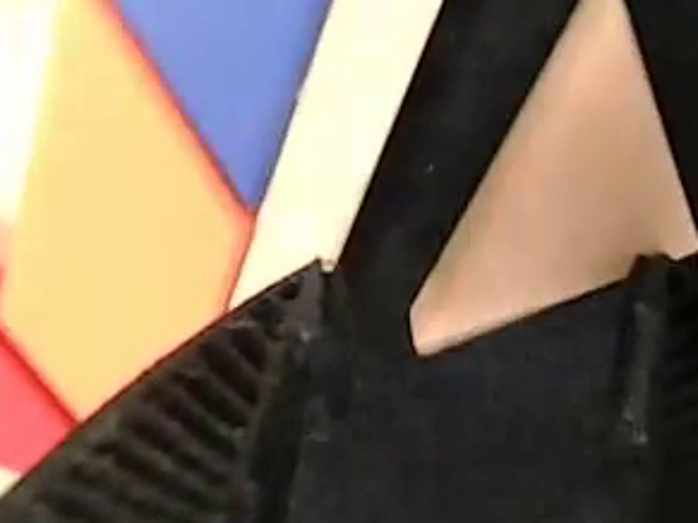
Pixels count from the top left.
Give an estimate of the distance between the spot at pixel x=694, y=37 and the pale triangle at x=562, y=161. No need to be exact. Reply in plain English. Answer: 2cm
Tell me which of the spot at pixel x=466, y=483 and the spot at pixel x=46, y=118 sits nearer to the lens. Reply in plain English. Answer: Closer: the spot at pixel x=46, y=118
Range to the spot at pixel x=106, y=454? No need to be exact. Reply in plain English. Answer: The camera is 10cm from the spot at pixel x=106, y=454.
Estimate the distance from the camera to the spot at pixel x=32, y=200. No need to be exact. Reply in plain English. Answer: About 13cm.
